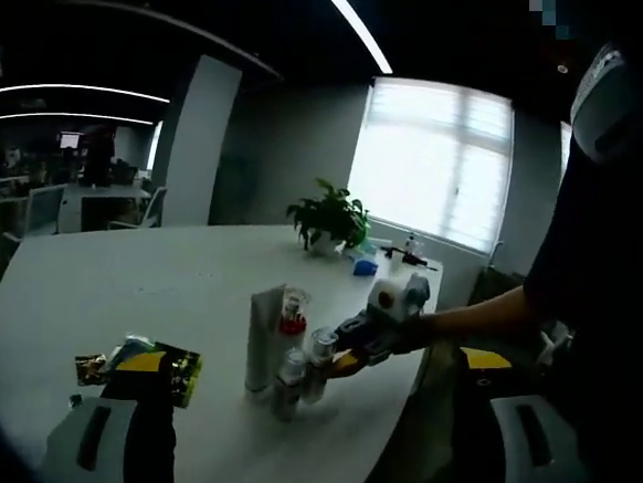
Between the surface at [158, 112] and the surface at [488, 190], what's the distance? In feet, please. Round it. Roughly 21 ft in a straight line.
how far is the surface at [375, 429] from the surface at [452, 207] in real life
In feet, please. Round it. My estimate is 8 ft.
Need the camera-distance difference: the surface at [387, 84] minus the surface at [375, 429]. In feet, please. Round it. 7 ft more distance.
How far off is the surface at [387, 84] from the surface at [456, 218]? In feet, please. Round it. Around 6 ft.
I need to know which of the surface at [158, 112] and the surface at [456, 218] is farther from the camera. The farther one is the surface at [158, 112].
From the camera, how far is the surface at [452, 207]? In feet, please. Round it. 7 ft.
